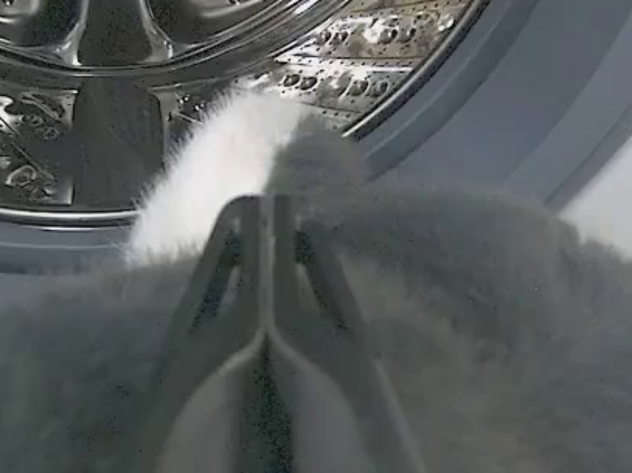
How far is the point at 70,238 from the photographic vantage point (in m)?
0.310

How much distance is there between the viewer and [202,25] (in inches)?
23.40

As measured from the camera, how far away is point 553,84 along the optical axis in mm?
229

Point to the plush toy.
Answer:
[539, 377]

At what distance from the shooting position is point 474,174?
0.815 ft

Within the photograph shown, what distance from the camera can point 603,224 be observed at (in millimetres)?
261

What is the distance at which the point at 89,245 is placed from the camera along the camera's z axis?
30.9cm
